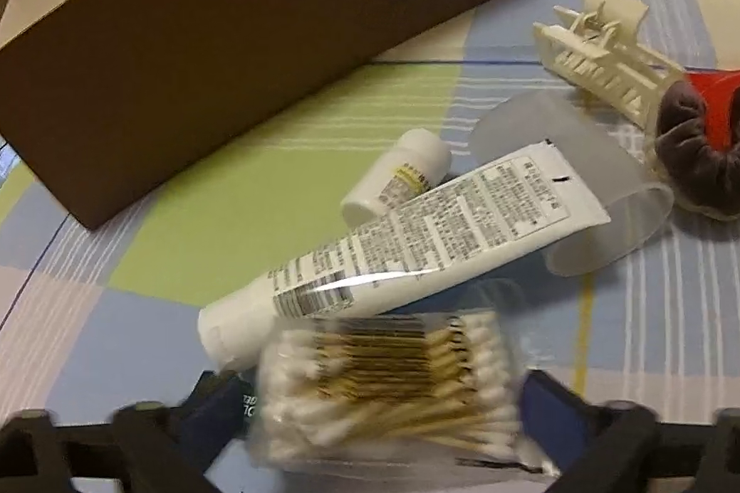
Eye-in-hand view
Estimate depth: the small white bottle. 20.3 cm.
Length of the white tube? 14.0 cm.
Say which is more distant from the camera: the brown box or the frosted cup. The brown box.
